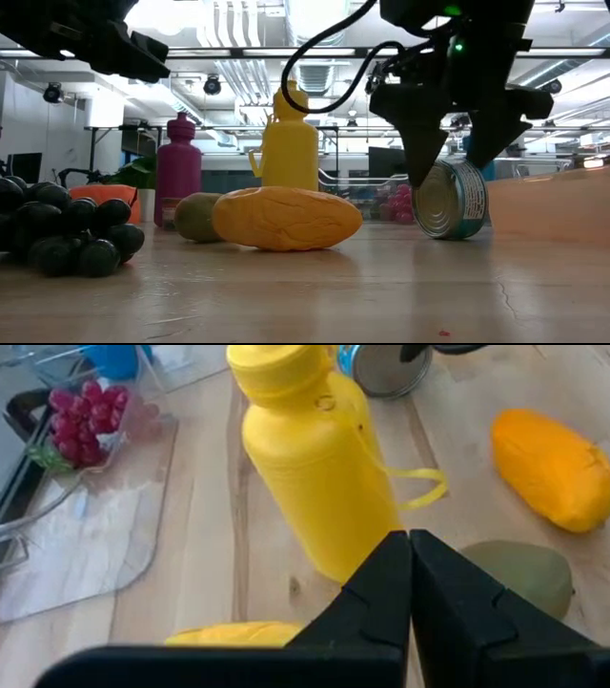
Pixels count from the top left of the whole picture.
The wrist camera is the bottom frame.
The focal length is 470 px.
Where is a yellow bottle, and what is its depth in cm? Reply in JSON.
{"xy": [305, 438], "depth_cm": 23.6}
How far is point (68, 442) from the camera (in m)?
0.478
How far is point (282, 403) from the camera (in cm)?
22.9
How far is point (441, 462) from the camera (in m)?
0.387
